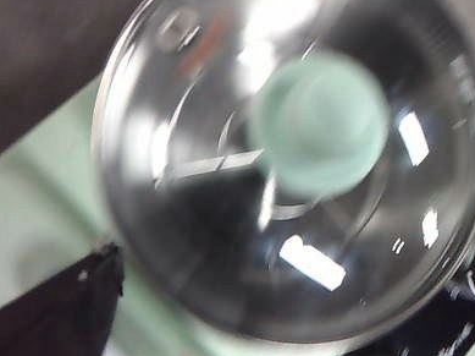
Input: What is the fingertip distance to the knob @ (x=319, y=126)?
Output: roughly 59 mm
